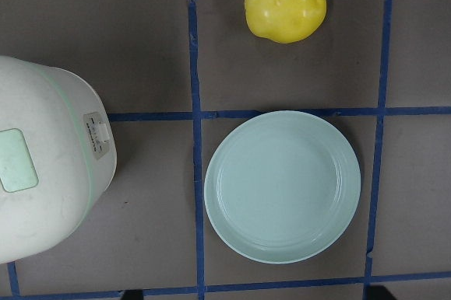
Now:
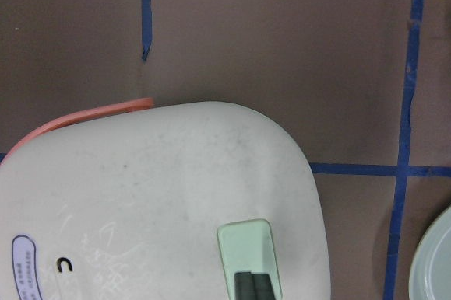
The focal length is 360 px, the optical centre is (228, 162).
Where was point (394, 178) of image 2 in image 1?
[192, 121]
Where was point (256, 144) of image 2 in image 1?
[7, 78]
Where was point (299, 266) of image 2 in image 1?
[48, 159]
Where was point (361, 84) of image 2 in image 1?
[157, 49]
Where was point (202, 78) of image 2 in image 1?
[29, 46]
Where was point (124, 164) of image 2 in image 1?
out of view
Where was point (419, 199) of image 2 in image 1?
[211, 136]
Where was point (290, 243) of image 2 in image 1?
[38, 144]
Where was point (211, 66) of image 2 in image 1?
[36, 37]
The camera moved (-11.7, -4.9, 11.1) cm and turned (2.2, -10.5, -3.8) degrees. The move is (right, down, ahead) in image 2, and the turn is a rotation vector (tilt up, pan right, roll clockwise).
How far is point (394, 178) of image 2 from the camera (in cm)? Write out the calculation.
Same point in image 1: (192, 121)
Lens distortion: small
Corrected for the turn = (192, 121) rotated by (-2.2, 10.5, 3.8) degrees = (260, 135)
Shift in x = 260 - 394 = -134 px
Pixels from centre = 260 - 228 = 32 px
Depth = (focal length * move right - pixels from centre * move ahead) / shift = (360 * (-11.7) - 32 * 11.1) / (-134) = (-4212 - 355.2) / (-134) = -4567.2 / (-134) = 34.1 cm
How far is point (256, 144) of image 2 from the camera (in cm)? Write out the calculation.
Same point in image 1: (7, 78)
Lens distortion: small
Corrected for the turn = (7, 78) rotated by (-2.2, 10.5, 3.8) degrees = (96, 88)
Shift in x = 96 - 256 = -160 px
Pixels from centre = 96 - 228 = -132 px
Depth = (focal length * move right - pixels from centre * move ahead) / shift = (360 * (-11.7) - (-132) * 11.1) / (-160) = (-4212 - (-1465.2)) / (-160) = -2746.8 / (-160) = 17.2 cm
